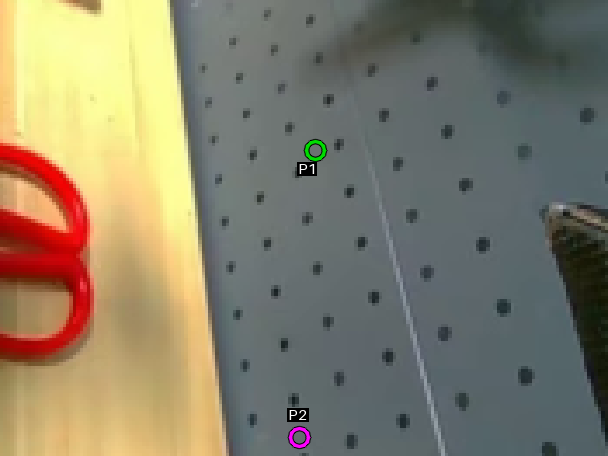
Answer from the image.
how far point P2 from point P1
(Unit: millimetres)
121 mm.

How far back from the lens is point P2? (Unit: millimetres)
352 mm.

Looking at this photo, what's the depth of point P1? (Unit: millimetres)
384 mm.

